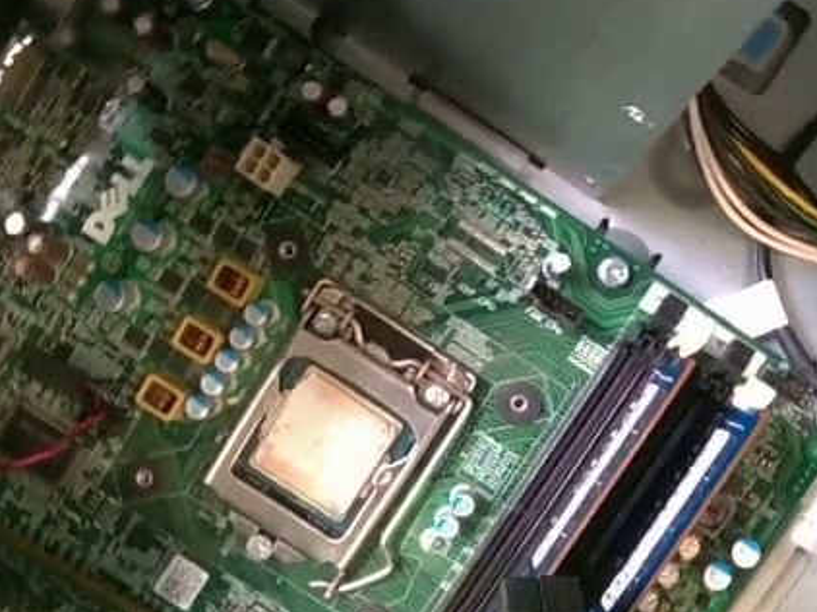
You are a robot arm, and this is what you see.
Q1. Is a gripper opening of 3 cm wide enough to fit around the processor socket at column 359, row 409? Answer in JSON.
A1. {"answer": false}

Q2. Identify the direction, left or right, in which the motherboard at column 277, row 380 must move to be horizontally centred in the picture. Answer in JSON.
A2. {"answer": "right"}

